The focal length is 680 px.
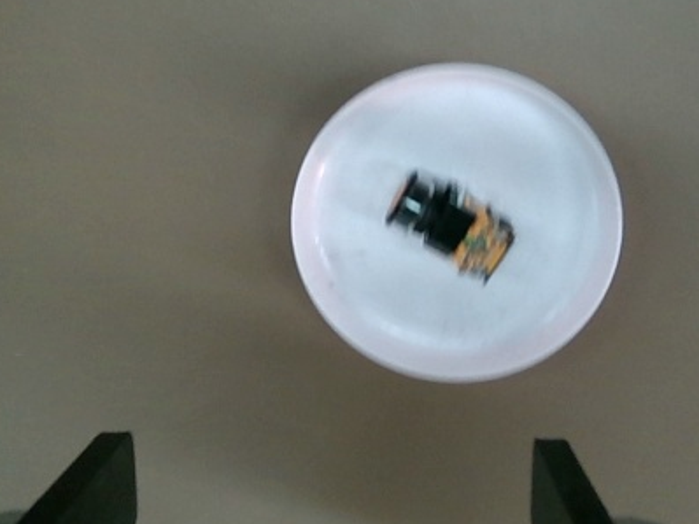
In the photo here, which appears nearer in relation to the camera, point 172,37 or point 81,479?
point 81,479

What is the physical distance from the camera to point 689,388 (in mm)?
405

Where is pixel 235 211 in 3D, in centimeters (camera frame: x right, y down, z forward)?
(-6.8, -3.1, 41.4)

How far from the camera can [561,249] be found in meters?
0.382

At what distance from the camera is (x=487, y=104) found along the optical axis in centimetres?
35.7

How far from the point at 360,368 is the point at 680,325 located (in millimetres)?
196

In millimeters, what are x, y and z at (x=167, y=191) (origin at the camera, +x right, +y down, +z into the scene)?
(-111, -43, 417)

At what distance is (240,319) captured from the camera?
440 mm

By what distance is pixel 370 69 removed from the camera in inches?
14.53

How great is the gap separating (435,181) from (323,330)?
12.2 centimetres

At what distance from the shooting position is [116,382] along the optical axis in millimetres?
474

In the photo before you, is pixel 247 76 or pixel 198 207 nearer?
pixel 247 76

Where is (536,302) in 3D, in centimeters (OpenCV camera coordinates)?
(11.0, 2.3, 39.6)

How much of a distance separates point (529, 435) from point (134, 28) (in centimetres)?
34.4

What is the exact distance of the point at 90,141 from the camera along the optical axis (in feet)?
1.356

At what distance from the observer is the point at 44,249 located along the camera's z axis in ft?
1.464

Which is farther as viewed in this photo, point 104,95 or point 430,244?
point 104,95

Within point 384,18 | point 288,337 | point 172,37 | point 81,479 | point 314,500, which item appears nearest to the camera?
point 81,479

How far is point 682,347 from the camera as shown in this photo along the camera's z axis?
397mm

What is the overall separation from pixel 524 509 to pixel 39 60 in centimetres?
41.5

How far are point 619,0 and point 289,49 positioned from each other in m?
0.178

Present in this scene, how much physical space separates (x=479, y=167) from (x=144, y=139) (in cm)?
19.9

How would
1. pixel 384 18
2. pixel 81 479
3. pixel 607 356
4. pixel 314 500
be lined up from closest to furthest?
pixel 81 479, pixel 384 18, pixel 607 356, pixel 314 500
